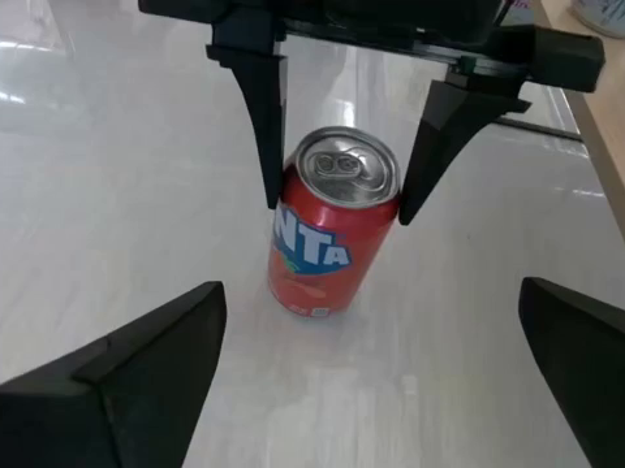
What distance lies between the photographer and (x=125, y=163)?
1.113ft

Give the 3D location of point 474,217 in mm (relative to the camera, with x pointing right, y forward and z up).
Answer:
(144, 368, 15)

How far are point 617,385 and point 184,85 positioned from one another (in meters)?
0.407

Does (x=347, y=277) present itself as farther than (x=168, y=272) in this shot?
No

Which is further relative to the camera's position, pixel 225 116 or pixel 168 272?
pixel 225 116

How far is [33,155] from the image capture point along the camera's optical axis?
12.94 inches

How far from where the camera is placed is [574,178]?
0.423 m

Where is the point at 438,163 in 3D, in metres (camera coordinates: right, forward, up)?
(0.061, 0.201, 0.034)

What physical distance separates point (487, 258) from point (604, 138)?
0.471ft

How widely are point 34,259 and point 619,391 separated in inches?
12.49

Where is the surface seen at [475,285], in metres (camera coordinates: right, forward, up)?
(0.130, 0.328, -0.041)

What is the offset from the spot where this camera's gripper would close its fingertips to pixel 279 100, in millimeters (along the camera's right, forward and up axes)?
(-30, 72, 75)

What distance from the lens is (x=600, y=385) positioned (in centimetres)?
7.7

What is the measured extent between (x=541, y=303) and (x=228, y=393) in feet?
0.679

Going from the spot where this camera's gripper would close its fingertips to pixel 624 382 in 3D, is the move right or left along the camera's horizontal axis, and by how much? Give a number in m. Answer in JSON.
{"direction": "right", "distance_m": 0.039}

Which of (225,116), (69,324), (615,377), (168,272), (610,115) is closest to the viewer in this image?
(615,377)

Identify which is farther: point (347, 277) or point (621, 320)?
point (347, 277)

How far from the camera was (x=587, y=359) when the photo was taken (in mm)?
80

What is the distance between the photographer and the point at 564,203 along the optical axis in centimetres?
39.8

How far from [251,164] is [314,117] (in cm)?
8.8

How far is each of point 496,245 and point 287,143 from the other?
204 mm

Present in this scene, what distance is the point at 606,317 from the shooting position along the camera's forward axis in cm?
8.1

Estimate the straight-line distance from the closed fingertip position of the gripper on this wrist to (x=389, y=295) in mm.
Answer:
208

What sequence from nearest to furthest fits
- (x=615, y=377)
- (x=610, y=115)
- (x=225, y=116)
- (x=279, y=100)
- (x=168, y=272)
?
(x=615, y=377) < (x=279, y=100) < (x=610, y=115) < (x=168, y=272) < (x=225, y=116)

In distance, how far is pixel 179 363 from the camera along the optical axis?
0.081 metres

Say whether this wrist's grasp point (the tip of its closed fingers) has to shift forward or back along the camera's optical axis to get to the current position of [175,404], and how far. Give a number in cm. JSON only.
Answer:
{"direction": "back", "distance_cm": 2.8}

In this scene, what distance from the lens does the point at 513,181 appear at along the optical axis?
1.325ft
